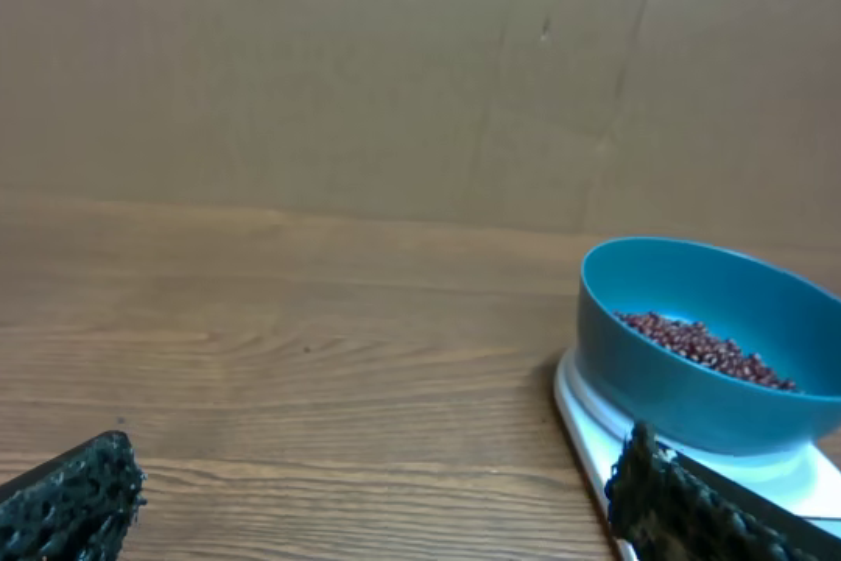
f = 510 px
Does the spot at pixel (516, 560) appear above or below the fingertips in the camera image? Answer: Below
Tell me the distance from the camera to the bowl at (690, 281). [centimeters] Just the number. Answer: 37.4
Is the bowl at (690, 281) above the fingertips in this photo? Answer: Yes
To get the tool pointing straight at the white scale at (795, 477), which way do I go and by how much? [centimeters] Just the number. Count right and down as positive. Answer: [23.8, 15.8]
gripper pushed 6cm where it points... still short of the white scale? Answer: Yes
